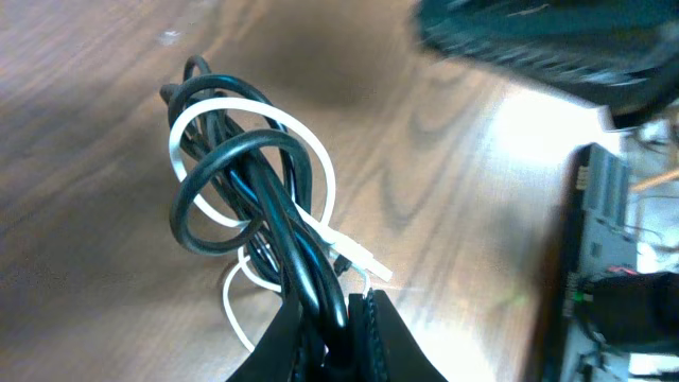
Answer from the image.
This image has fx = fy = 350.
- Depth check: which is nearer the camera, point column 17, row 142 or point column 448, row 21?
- Point column 448, row 21.
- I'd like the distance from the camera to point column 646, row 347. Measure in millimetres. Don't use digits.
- Two hundred fifty-nine millimetres.
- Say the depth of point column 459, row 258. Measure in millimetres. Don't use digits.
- Three hundred nineteen millimetres.
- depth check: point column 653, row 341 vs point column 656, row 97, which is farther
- Point column 653, row 341.
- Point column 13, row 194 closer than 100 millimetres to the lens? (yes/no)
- No.
